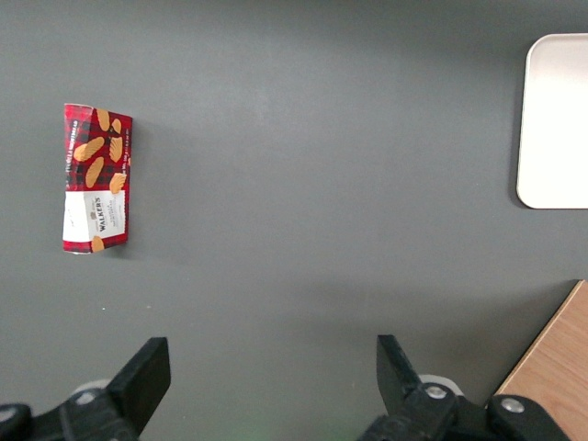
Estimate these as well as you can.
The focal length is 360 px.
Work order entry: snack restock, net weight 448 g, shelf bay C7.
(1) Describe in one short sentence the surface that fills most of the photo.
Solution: It is a plain, smooth grey surface.
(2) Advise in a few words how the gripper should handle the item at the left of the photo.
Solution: Grip gently across its narrow width.
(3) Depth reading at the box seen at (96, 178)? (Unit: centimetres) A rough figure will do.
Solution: 54 centimetres.
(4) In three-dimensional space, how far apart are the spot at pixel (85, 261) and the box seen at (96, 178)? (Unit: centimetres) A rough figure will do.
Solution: 17 centimetres.
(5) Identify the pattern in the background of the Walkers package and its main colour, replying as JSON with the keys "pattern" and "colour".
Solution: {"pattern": "tartan", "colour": "red"}
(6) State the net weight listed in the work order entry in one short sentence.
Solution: The listed net weight is 448 g.
